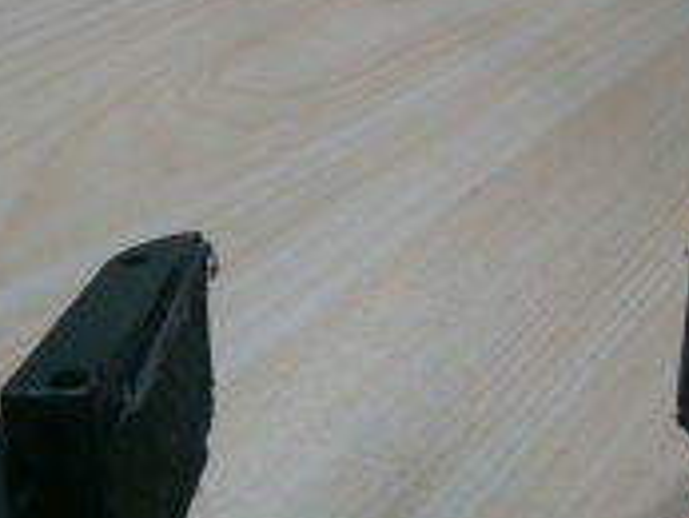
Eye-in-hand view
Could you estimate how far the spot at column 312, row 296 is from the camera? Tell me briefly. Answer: I'd say 18.7 cm.
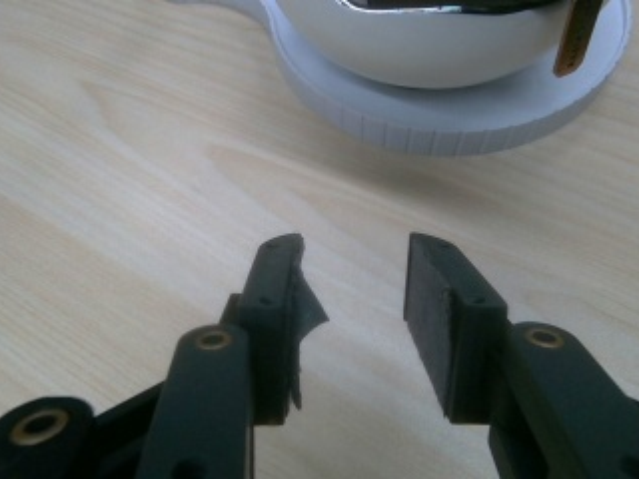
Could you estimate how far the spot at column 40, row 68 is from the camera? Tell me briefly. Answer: I'd say 23.1 cm.
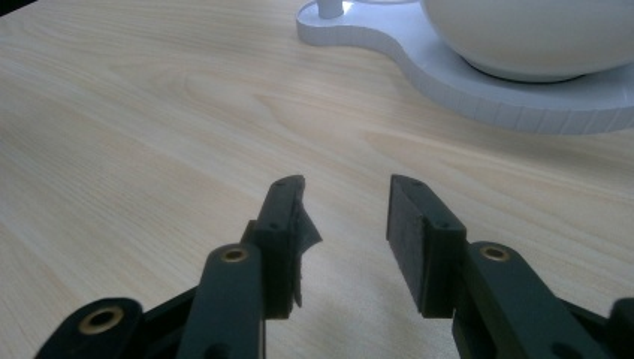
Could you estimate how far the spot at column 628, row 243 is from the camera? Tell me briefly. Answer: I'd say 12.6 cm.
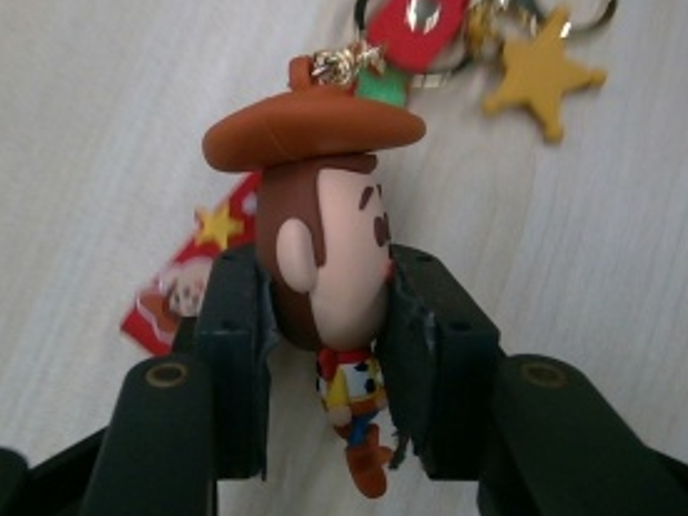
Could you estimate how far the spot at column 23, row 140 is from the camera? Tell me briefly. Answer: I'd say 11.8 cm.
